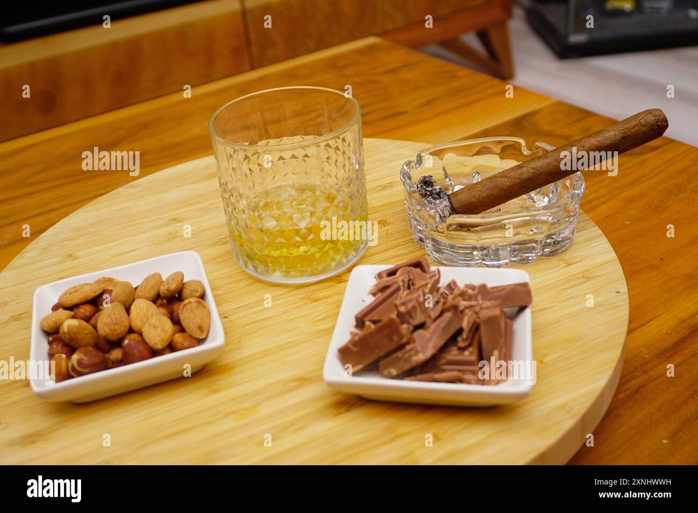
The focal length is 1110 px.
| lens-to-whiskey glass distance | 620 millimetres |
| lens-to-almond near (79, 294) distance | 572 millimetres |
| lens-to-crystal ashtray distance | 594 millimetres |
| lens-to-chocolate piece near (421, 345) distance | 516 millimetres |
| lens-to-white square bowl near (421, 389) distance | 503 millimetres |
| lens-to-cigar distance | 595 millimetres |
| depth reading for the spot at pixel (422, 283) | 547 millimetres |
